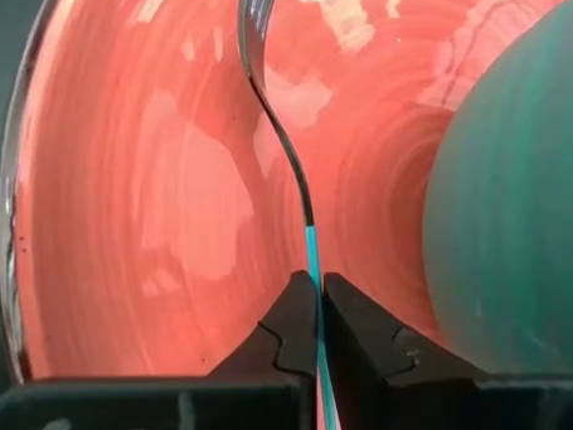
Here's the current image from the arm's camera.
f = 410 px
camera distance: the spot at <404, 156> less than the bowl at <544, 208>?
no
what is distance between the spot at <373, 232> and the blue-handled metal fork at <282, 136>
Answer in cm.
That's roughly 4.0 centimetres.
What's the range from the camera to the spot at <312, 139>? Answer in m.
The depth is 0.115 metres.
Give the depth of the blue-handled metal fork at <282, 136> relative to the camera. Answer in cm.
Looks like 10.8 centimetres.
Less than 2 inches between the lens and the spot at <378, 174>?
no
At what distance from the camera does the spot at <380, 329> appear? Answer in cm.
About 7.2 centimetres from the camera.
